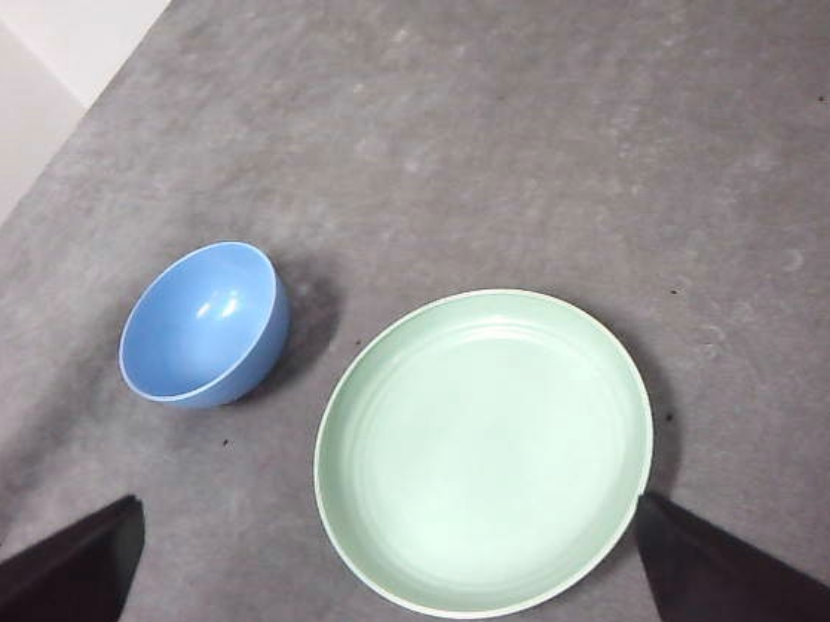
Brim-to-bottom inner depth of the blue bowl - 5.1 cm
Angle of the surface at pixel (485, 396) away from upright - 88°
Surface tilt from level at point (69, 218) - 0°
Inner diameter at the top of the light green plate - 18.4 cm
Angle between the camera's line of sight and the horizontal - 50°
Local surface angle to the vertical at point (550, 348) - 64°
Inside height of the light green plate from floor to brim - 2.1 cm
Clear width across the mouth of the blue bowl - 12.7 cm
